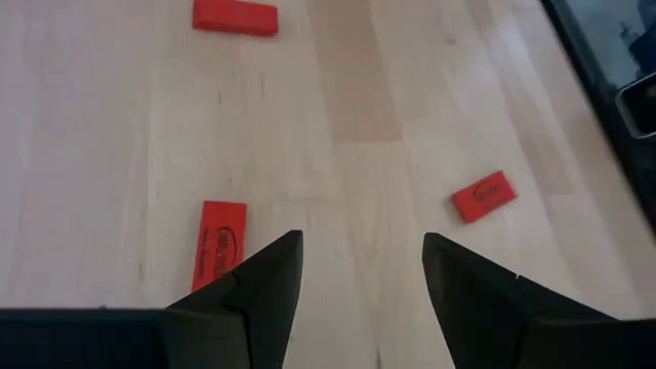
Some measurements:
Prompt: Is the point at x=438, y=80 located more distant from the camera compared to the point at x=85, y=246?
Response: yes

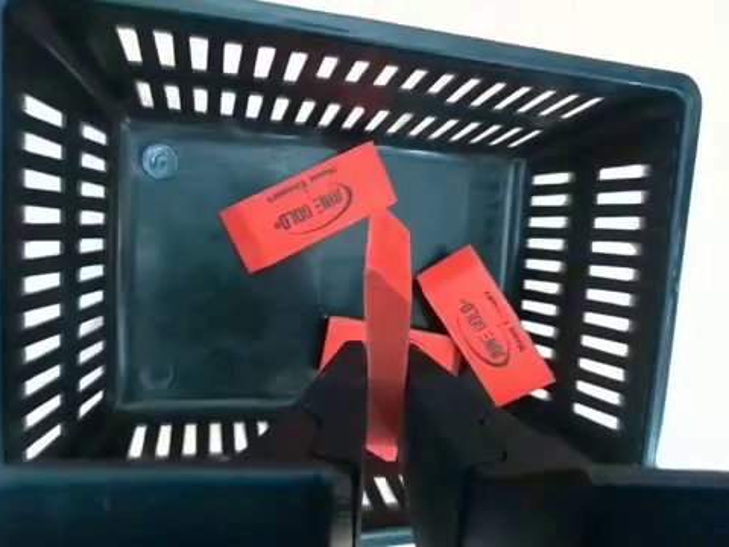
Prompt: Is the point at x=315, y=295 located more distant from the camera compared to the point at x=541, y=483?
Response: yes

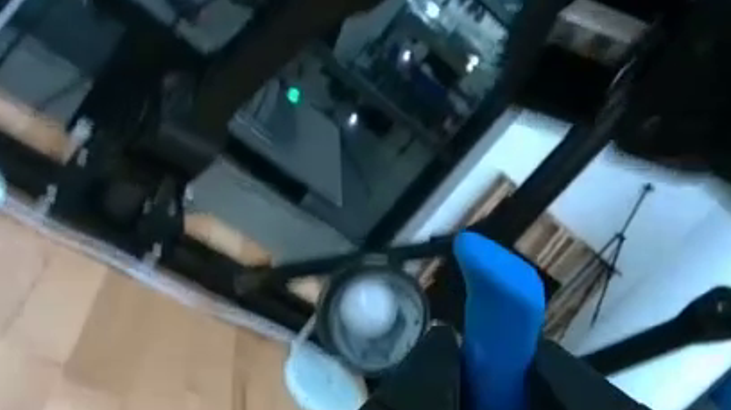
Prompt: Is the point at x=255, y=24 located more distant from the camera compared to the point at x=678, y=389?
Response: no

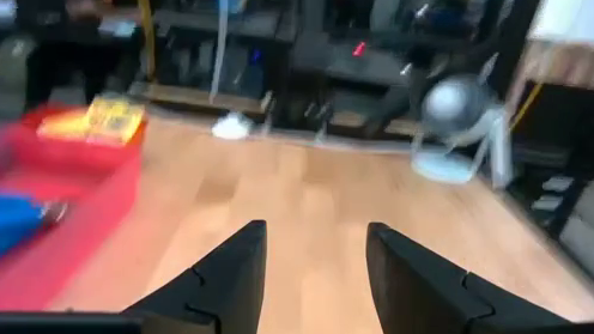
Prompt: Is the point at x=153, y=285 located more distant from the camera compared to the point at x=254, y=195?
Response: no

